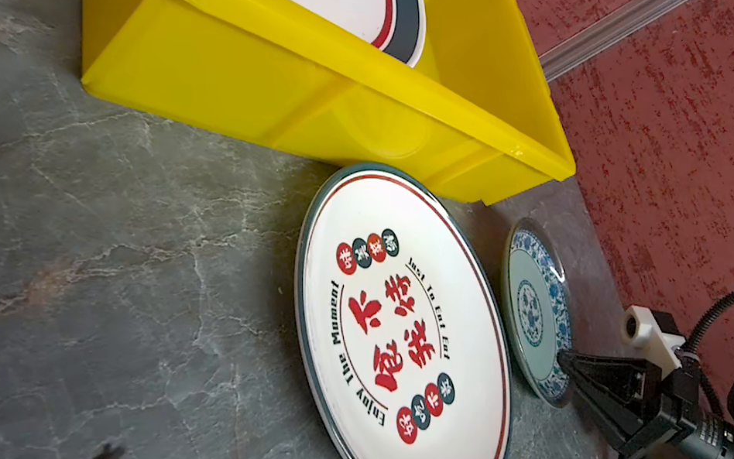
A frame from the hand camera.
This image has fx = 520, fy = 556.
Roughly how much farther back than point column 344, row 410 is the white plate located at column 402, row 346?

about 6.0 cm

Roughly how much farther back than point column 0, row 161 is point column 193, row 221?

about 5.4 cm

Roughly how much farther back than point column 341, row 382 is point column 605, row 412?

about 18.3 cm

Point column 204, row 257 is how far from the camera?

about 25.3 cm

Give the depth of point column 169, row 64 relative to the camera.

about 21.6 cm

